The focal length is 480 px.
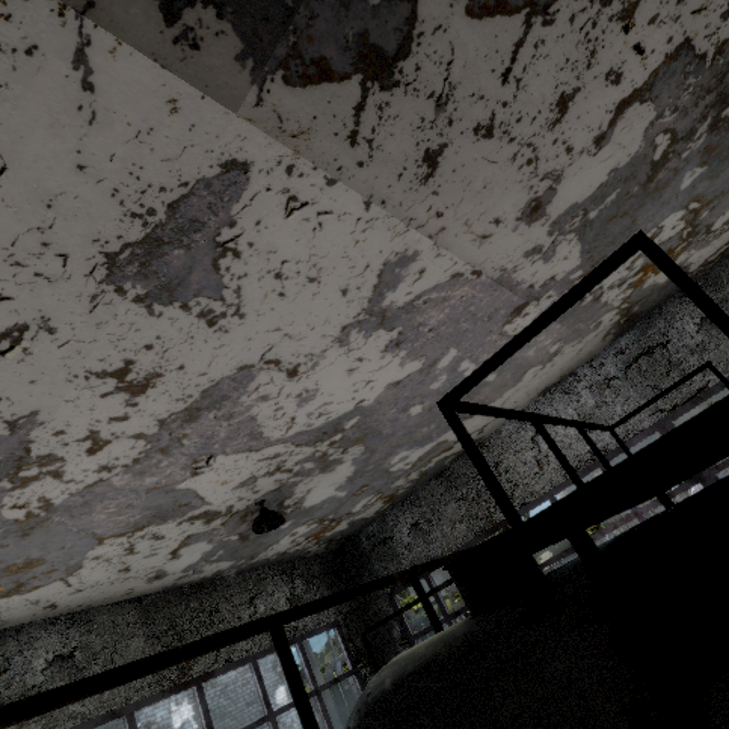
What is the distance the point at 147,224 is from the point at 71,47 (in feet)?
3.54

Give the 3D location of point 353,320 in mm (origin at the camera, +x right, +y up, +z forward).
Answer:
(-101, 464, 5420)

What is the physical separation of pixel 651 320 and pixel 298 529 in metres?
8.58

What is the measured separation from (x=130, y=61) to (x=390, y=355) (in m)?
4.19

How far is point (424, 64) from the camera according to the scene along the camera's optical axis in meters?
3.48

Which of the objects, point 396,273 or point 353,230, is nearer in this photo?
point 353,230

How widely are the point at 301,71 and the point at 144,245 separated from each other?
1592 mm

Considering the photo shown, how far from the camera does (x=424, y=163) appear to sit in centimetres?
414

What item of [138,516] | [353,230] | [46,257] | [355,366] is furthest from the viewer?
[138,516]

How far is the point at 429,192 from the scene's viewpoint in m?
4.41

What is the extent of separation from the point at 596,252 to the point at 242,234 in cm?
495

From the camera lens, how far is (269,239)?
13.3 ft

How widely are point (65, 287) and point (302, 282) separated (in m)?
1.86

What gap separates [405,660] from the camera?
155 inches

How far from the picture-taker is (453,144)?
4113 mm

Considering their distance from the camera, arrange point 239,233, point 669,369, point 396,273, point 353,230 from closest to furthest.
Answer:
point 239,233
point 353,230
point 396,273
point 669,369

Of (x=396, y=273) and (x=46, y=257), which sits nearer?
(x=46, y=257)

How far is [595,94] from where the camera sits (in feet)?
14.3

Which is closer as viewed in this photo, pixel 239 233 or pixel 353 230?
pixel 239 233

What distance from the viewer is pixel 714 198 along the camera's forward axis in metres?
6.83

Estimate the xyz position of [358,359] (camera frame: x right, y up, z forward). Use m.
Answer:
(-0.06, 0.04, 6.10)

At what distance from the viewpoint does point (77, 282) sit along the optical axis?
3.64 meters

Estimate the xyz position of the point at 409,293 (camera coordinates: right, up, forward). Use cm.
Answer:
(52, 77, 547)
